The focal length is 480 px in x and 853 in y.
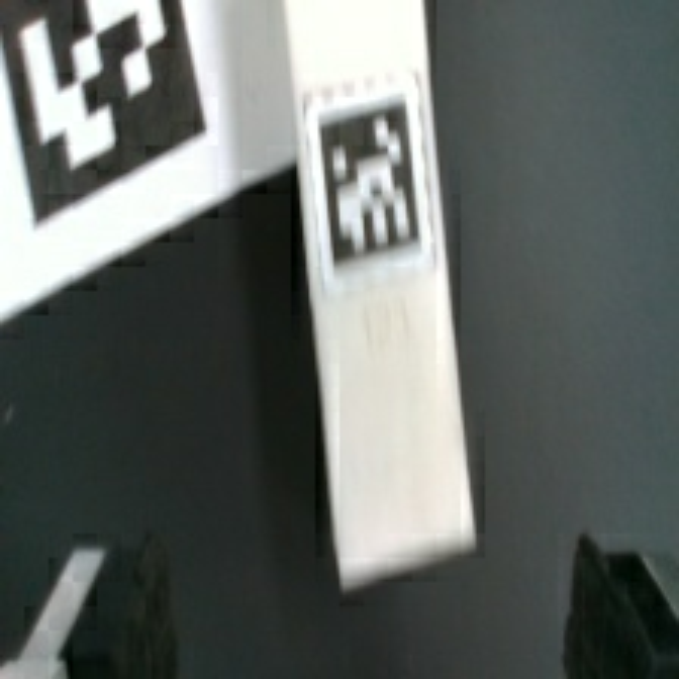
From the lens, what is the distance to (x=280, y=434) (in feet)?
0.434

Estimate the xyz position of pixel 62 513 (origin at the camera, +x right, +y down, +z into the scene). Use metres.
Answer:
(-0.075, 0.027, 0.127)

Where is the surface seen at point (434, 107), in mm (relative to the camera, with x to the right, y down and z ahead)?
(26, -37, 139)

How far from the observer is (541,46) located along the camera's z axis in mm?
142

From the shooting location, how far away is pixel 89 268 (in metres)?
0.129

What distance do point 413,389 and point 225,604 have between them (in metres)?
0.063

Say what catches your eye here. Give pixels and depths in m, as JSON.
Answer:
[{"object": "marker board", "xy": [92, 122], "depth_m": 0.130}]

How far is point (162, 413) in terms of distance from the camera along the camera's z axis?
130 mm

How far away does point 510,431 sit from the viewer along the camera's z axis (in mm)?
138

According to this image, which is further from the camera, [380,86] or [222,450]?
[222,450]

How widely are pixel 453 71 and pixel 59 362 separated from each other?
0.118 meters

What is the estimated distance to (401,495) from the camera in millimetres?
106

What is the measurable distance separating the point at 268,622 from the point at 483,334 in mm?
75

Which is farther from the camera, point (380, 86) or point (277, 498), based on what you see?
point (277, 498)

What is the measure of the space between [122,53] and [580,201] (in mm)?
132

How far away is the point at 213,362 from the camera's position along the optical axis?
131mm

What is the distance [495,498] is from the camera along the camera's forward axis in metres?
0.137

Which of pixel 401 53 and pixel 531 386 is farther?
pixel 531 386
